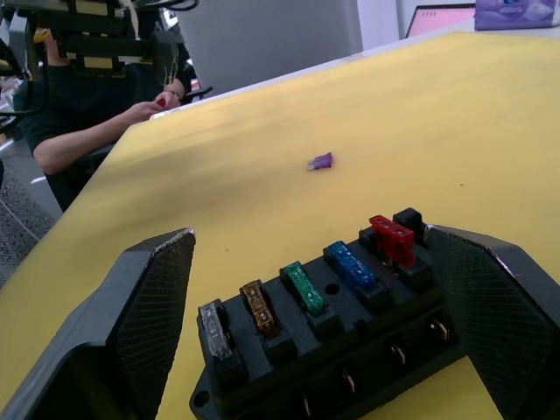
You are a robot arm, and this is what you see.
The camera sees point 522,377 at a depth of 6 centimeters.
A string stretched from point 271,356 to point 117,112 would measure 119 centimeters.
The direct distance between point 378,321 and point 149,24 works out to 27 centimeters.
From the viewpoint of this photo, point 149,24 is 26 centimeters away.
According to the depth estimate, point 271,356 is 10 centimeters from the camera.
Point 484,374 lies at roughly 8 centimeters from the camera.
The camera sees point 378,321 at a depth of 10 centimeters.
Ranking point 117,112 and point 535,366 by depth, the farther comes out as point 117,112.
